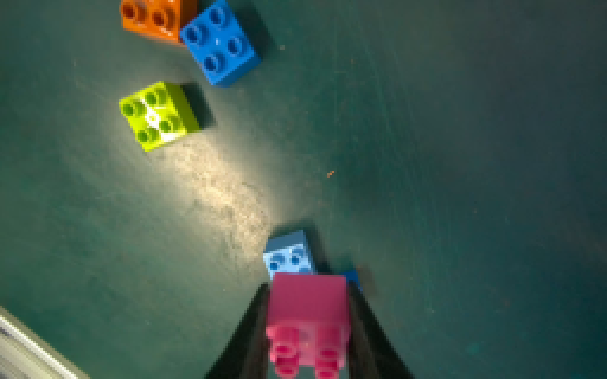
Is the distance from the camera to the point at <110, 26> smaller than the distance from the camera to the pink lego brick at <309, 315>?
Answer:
No
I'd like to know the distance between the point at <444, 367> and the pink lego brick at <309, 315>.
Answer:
22.5 cm
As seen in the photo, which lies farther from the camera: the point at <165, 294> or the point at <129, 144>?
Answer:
The point at <165, 294>
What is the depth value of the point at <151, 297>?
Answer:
18.9 cm
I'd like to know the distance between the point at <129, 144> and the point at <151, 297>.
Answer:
12.7 cm
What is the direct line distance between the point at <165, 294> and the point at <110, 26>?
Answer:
19.3 cm
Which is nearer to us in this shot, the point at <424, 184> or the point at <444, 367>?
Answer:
The point at <424, 184>
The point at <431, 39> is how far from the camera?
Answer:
13.6 cm
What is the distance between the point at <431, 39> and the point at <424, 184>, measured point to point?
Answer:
9.1 cm
